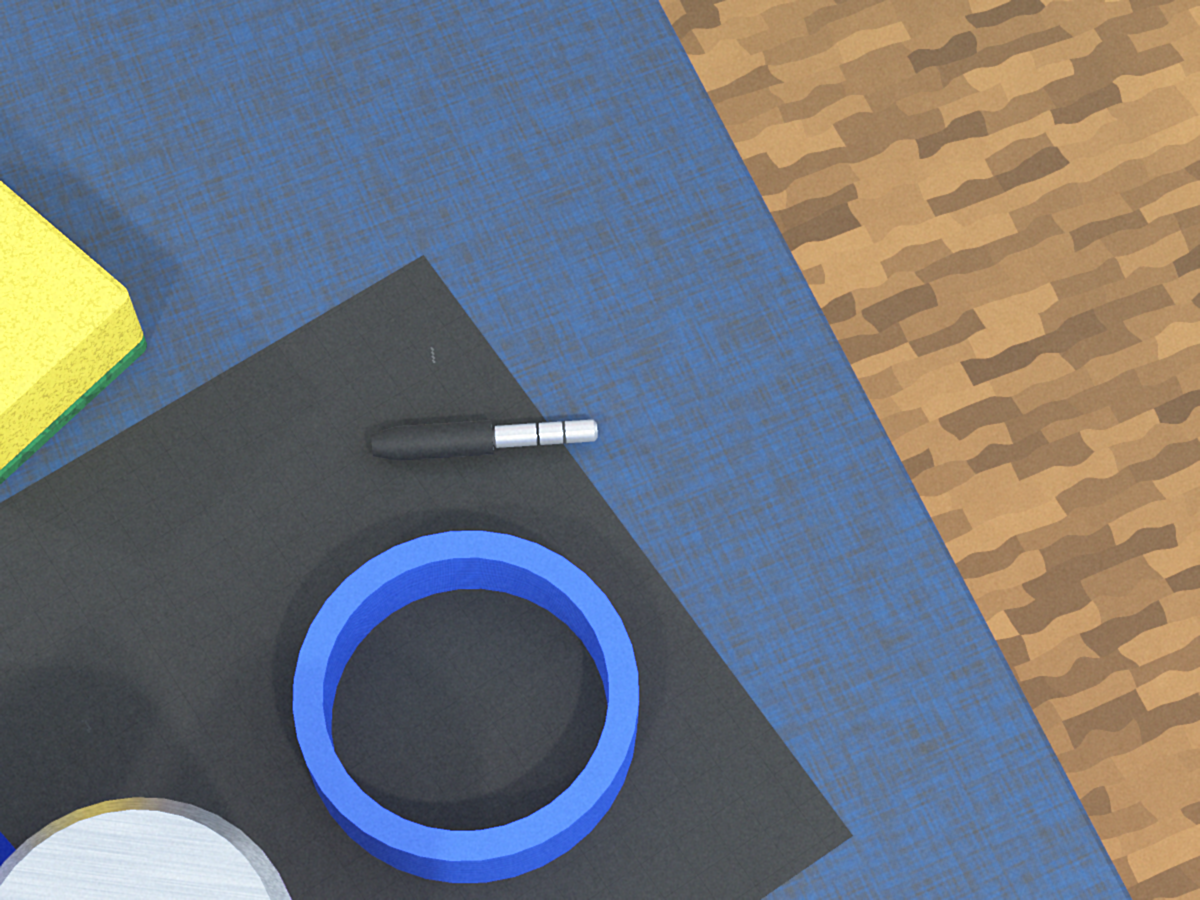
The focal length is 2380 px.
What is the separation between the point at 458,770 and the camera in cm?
64.5

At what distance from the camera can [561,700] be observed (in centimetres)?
65.4

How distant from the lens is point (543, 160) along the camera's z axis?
724mm

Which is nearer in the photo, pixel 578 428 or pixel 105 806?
pixel 105 806

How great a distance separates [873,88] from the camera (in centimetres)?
156.4

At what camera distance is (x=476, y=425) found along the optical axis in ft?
2.220

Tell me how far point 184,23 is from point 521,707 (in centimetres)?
24.8

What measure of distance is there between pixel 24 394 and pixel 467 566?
0.131 metres

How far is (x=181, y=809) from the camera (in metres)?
0.530

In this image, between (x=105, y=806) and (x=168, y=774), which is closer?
(x=105, y=806)

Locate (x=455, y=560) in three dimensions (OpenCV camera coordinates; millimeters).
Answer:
(-39, 30, 646)

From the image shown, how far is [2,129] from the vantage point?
727 millimetres

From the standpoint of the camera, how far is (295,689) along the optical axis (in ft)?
2.065

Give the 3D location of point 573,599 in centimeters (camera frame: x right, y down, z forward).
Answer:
(-0.7, 4.0, 64.0)

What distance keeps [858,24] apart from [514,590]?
996mm

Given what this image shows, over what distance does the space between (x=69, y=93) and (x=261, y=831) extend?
243mm

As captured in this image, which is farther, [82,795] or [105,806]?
[82,795]
